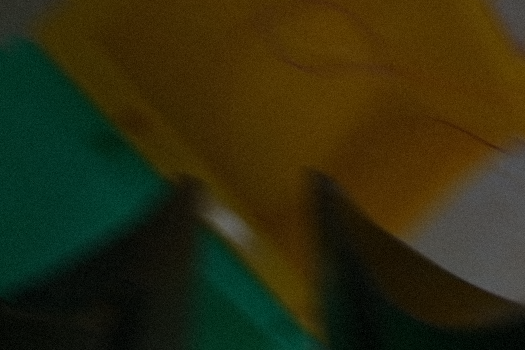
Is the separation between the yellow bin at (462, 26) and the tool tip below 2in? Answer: No
